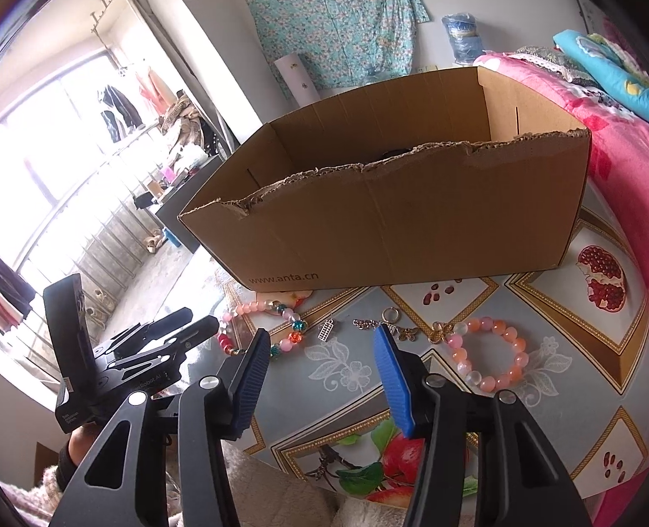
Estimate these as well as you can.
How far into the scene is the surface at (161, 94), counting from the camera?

65.1 inches.

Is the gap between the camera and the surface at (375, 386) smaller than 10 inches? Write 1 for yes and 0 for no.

1

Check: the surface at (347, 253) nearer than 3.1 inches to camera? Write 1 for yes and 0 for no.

0

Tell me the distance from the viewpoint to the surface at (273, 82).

67.5 inches.

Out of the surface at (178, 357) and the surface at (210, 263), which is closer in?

The surface at (178, 357).

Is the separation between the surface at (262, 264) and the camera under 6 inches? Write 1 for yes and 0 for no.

0

